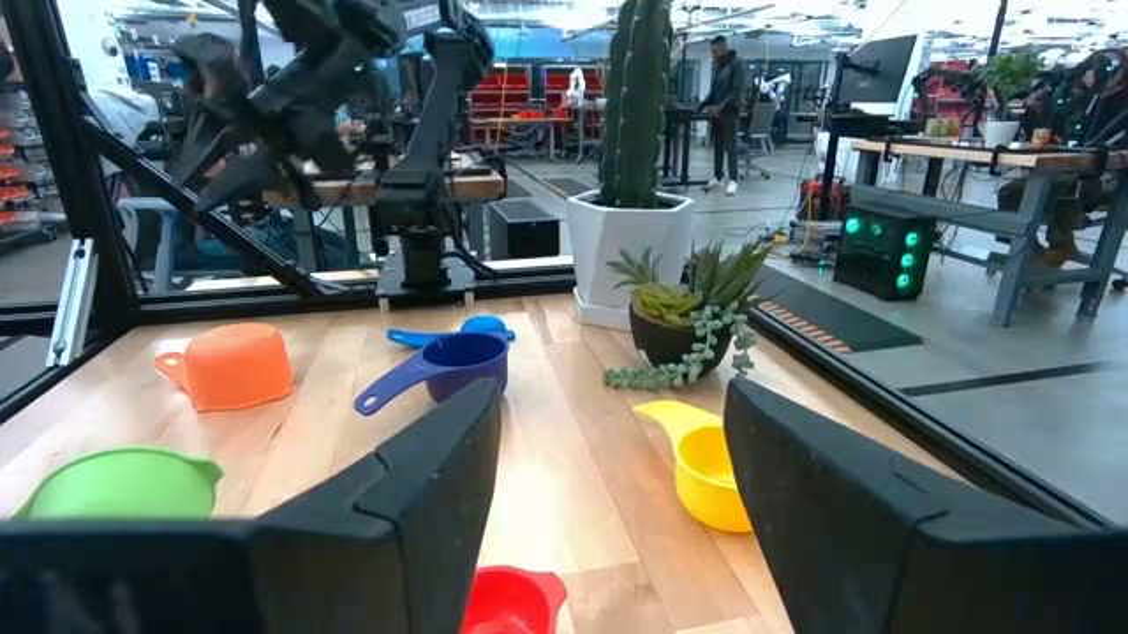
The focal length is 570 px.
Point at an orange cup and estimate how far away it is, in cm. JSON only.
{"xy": [233, 372], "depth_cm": 47.9}
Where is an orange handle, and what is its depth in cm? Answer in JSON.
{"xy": [170, 361], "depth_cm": 56.2}
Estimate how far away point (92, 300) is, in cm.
64.6
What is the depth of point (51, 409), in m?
0.495
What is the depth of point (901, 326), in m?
3.038
